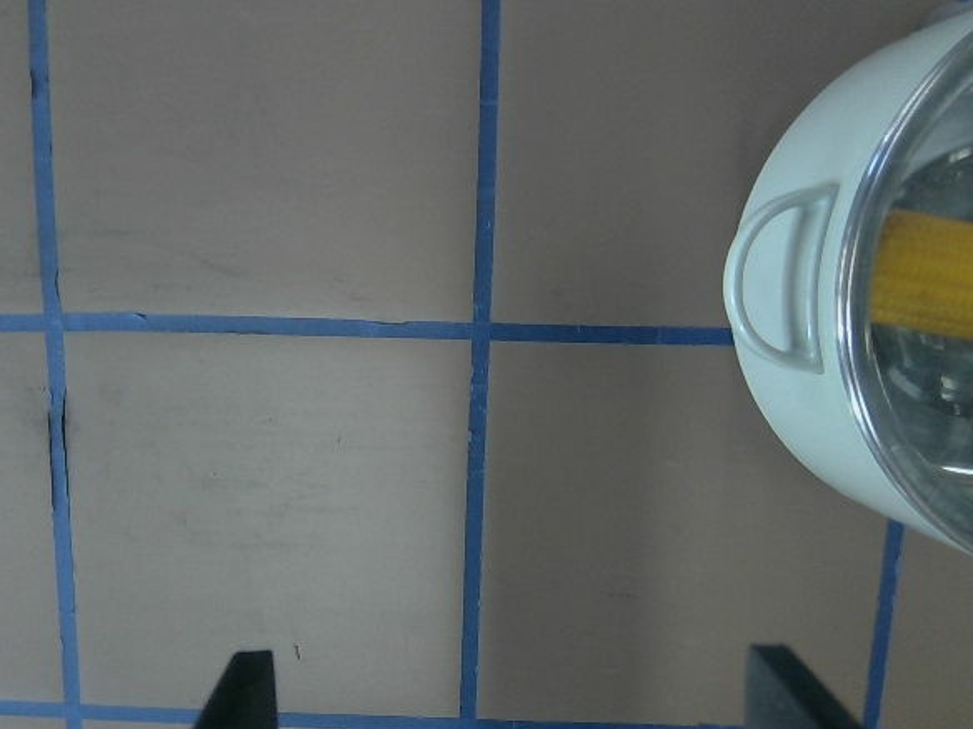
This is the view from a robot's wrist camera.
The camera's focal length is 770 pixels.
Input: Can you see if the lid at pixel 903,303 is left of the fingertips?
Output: No
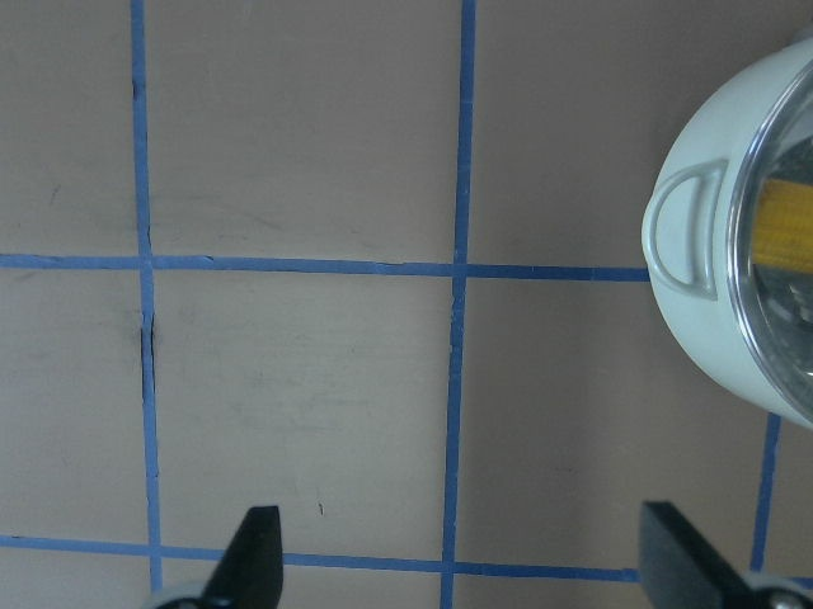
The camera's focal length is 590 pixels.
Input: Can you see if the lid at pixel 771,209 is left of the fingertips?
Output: No
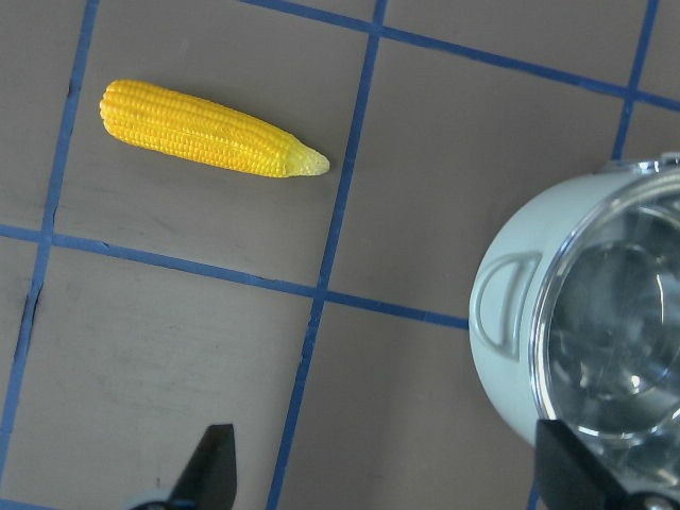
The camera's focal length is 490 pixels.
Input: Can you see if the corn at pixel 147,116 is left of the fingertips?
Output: Yes
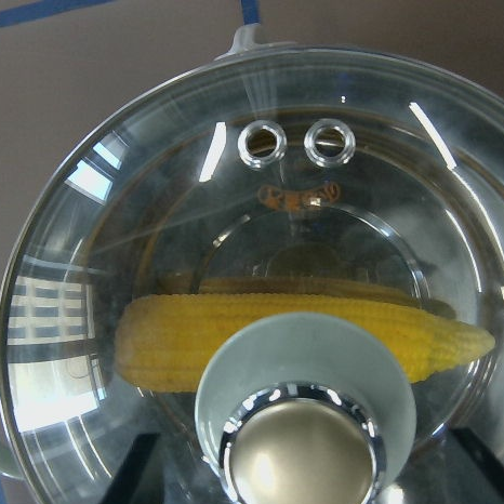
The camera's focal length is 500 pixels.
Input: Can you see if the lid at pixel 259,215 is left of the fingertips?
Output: Yes
